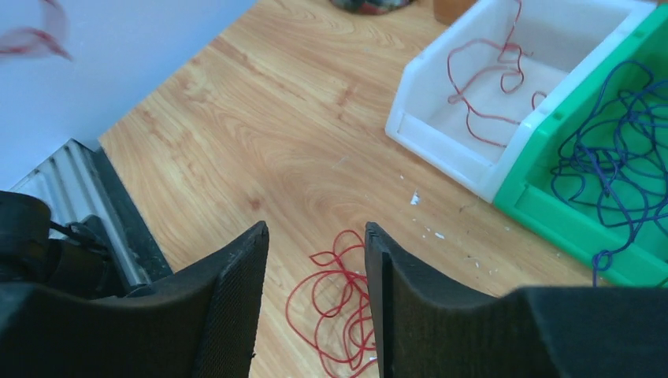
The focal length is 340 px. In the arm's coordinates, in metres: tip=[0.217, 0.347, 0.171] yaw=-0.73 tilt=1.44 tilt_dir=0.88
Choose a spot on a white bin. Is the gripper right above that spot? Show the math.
White bin: pixel (569, 31)
Spot straight below the gripper: (385, 312)
Gap right in the image ≈ 0.195 m
Gap up in the image ≈ 0.214 m
Image right, in the arm's axes = (cos(yaw), sin(yaw)) = (cos(-0.73), sin(-0.73)) = (0.745, -0.667)
Image up, in the arm's axes = (-sin(yaw), cos(yaw)) = (0.667, 0.745)
Move = gap right × image right + gap up × image up = 0.195 × (0.745, -0.667) + 0.214 × (0.667, 0.745) = (0.288, 0.029) m
Goal = tip + move = (0.217, 0.347) + (0.288, 0.029) = (0.505, 0.376) m
Length of the move = √(0.288² + 0.029²) = 0.289 m
Lined up (within 0.02 m)? 0.289 ≥ 0.02, so no
